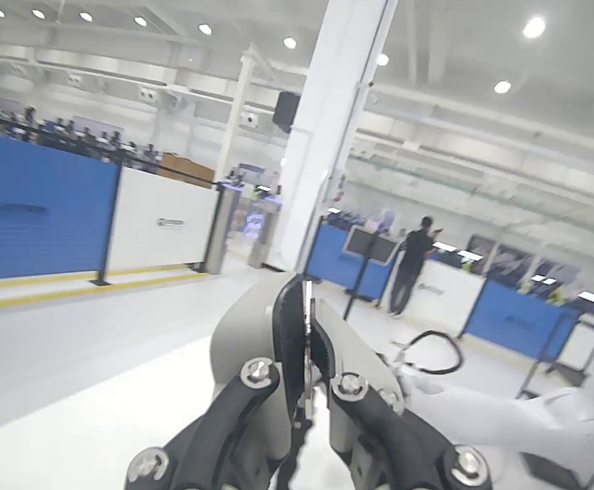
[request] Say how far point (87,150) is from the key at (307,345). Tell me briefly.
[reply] Just about 3.2 meters.
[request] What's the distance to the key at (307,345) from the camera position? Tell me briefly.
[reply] Approximately 0.1 meters.
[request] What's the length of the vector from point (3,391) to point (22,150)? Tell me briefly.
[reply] Best guess: 1.5 meters.
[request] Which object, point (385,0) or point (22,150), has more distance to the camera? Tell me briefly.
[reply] Probably point (385,0).
